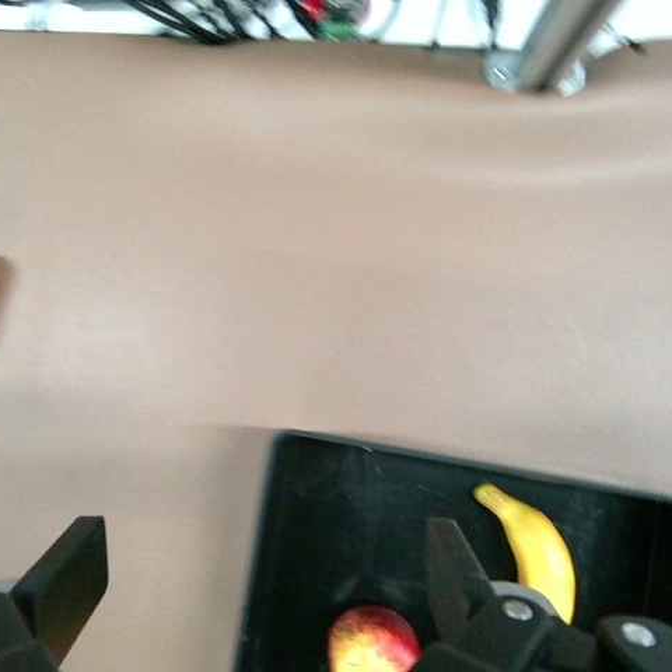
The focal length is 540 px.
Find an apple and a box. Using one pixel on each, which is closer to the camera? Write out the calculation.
Apple: pixel (373, 641), depth: about 38.0 cm
Box: pixel (324, 532), depth: about 44.9 cm
Compare the depths: 38.0 < 44.9
Answer: apple
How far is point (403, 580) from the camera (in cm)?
44.2
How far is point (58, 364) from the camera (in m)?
0.479
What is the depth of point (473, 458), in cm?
44.8
